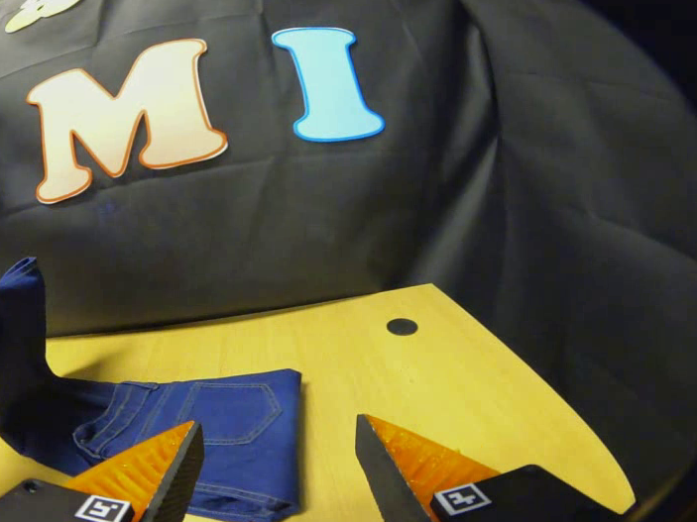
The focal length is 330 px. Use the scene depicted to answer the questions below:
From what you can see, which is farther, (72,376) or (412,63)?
(412,63)

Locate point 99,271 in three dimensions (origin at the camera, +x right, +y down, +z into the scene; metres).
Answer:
(-0.453, 0.013, 0.450)

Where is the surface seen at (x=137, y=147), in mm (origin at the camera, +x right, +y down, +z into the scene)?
(-334, -230, 409)

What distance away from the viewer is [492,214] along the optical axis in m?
0.741

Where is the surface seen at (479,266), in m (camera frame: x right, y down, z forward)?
(0.342, 0.010, 0.771)

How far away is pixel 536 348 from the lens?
2.516 feet

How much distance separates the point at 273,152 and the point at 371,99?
22.4cm

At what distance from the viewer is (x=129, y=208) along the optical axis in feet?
1.420

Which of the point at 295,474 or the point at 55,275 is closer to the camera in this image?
the point at 295,474

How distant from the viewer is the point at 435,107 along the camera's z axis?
0.581 metres

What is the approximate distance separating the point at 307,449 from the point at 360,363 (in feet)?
0.594

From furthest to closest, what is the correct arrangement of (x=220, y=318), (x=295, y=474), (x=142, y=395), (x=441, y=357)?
1. (x=220, y=318)
2. (x=441, y=357)
3. (x=142, y=395)
4. (x=295, y=474)

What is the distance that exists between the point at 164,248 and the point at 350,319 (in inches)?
14.56

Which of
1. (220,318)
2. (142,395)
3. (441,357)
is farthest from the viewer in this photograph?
(220,318)

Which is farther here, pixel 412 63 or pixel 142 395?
pixel 412 63

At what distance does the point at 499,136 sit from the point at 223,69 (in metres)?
0.643

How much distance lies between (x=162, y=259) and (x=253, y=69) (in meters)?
0.431

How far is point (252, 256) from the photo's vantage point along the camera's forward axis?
0.549 metres

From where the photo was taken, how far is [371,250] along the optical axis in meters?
0.631

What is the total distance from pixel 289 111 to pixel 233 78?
0.408 ft

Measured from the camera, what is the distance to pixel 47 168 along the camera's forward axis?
337mm

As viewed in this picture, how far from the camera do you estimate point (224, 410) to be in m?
0.309

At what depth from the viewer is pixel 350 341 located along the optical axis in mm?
508
